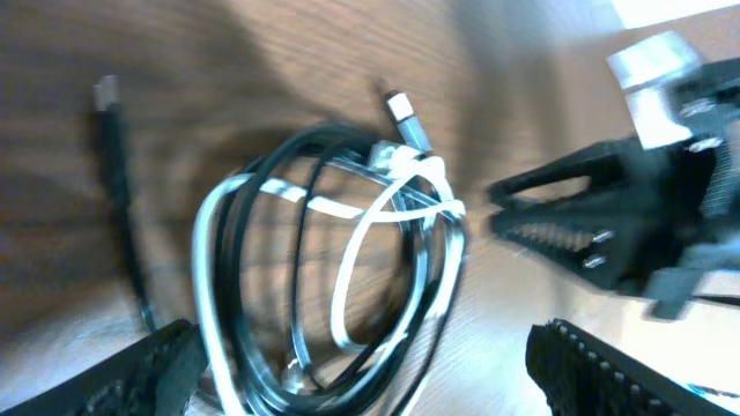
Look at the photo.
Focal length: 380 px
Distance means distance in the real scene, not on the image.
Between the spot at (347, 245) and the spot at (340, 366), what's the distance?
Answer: Approximately 5.8 centimetres.
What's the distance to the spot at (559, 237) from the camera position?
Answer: Approximately 21.0 centimetres.
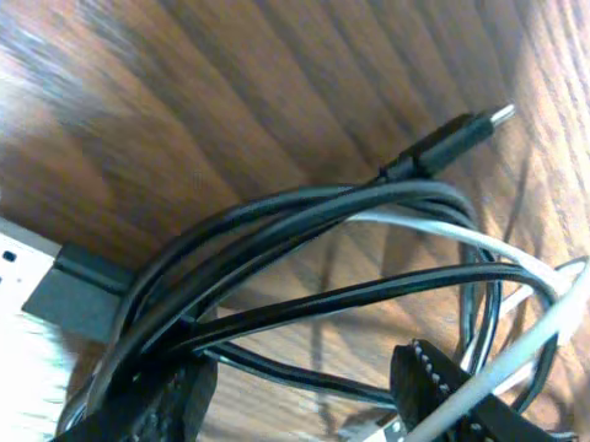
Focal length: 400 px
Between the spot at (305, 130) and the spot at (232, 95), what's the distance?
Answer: Approximately 1.7 centimetres.
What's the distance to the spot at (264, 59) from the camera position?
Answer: Approximately 7.4 centimetres.
